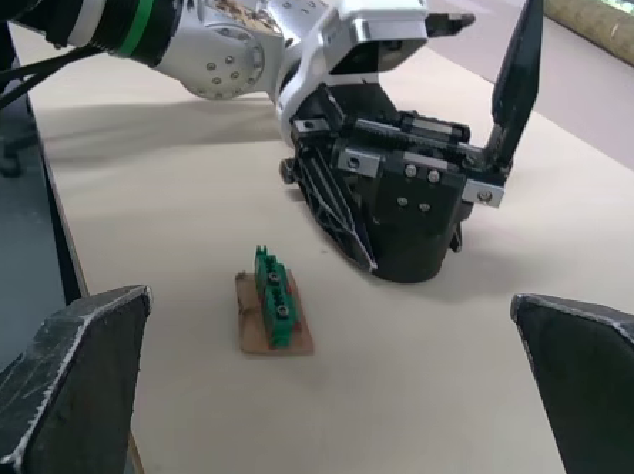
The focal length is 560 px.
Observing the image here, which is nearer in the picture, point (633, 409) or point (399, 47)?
point (633, 409)

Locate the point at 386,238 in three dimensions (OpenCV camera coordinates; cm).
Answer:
(3.2, 0.1, 25.8)

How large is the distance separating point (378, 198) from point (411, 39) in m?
0.081

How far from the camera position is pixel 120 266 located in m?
0.244

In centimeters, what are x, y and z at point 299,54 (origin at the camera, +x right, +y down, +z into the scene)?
(-1.0, -10.2, 31.2)

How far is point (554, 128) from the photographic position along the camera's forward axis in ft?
1.434

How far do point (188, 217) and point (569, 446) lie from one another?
224mm

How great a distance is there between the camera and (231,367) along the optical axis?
0.209 meters

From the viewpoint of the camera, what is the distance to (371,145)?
252 mm

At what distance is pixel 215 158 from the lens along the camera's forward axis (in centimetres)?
33.2

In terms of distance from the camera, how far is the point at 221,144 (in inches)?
13.69

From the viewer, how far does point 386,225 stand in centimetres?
25.5

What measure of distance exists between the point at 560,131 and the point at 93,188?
342 mm

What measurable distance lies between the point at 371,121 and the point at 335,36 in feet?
0.171

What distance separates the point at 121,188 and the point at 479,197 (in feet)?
0.592

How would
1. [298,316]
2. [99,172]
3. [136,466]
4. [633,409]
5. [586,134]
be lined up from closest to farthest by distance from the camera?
[633,409]
[136,466]
[298,316]
[99,172]
[586,134]

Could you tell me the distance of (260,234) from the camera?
0.913 feet

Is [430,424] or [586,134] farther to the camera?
[586,134]

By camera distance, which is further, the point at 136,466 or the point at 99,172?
the point at 99,172

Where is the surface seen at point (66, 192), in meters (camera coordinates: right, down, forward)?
(-0.129, -0.023, 0.282)

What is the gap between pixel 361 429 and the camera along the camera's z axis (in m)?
0.195

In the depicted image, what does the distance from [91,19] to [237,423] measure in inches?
8.76

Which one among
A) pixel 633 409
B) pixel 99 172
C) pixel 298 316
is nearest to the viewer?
pixel 633 409
